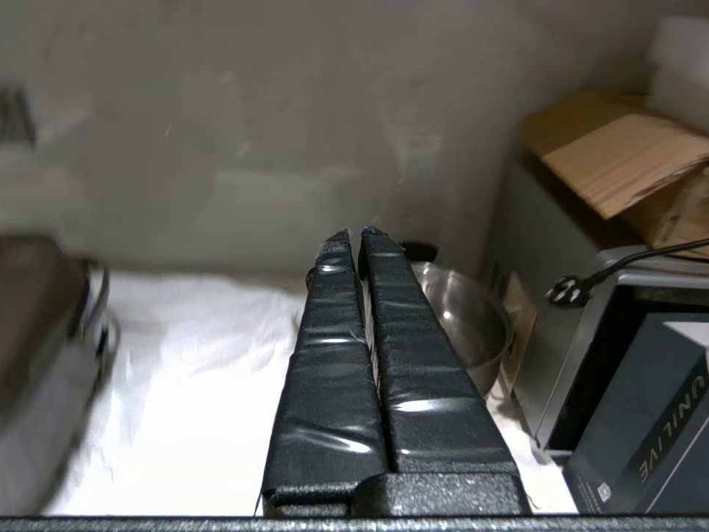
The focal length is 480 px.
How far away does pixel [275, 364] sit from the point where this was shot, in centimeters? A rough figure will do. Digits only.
70
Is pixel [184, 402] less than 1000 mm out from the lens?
yes
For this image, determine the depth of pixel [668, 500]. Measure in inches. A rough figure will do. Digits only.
18
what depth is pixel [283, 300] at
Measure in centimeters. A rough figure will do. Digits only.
79
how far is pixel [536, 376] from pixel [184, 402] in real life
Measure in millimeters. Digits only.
465
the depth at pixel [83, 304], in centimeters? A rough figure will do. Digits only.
54
